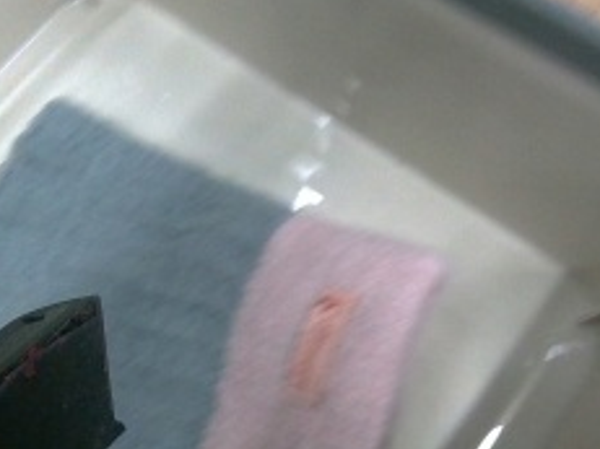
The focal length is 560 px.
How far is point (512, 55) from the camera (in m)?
0.136
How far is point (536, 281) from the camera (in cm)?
19.5
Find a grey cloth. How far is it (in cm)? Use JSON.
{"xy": [102, 219], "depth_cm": 18.4}
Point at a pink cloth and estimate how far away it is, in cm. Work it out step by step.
Location: (344, 284)
Endpoints: (228, 346), (396, 391)
Span in the image = √((396 − 228)² + (391 − 346)²) = 174 px
True span ≈ 5.6 cm
Depth = focal length × true span / span in the image = 560 × 5.6 / 174 = 18.0 cm
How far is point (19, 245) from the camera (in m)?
0.181
